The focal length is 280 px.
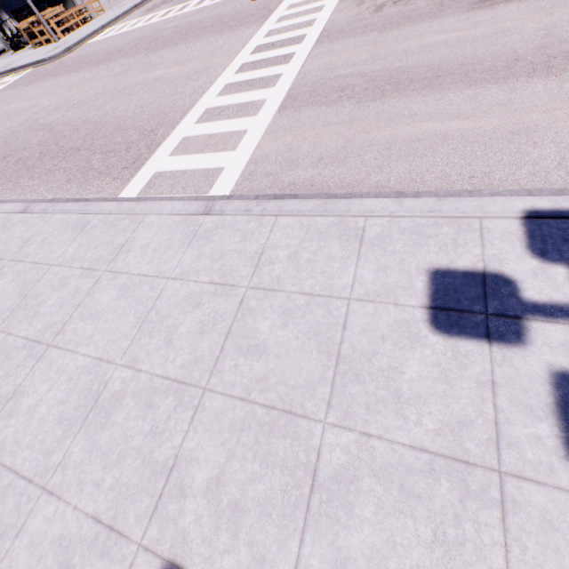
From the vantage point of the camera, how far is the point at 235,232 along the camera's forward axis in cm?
417

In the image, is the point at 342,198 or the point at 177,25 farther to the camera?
the point at 177,25

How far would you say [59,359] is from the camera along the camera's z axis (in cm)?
364

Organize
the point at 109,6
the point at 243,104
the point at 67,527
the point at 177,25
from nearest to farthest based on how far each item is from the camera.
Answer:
the point at 67,527
the point at 243,104
the point at 177,25
the point at 109,6

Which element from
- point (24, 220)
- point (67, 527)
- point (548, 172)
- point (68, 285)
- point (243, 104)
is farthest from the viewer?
point (243, 104)

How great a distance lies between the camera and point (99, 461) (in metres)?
2.76

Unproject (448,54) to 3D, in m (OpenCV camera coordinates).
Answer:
(3.50, -4.91, 6.08)

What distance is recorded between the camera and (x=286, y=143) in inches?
225

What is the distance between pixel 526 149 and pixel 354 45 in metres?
6.07

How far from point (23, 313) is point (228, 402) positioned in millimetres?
3888

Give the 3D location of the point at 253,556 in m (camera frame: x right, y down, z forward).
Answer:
(-0.22, 1.98, 2.07)

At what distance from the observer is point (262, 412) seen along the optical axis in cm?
262

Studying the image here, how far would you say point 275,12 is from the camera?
1195 centimetres

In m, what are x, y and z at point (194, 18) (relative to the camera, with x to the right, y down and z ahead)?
(-5.00, -14.76, 15.77)

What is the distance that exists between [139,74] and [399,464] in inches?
618

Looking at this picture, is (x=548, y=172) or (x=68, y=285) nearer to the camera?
(x=548, y=172)

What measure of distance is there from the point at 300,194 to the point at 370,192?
1093mm

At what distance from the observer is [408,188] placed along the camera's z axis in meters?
4.14

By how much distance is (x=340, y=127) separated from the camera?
5.54m

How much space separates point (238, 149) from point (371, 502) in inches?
245

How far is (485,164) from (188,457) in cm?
514

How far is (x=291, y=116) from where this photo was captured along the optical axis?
6316 mm

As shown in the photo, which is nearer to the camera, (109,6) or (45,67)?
(45,67)
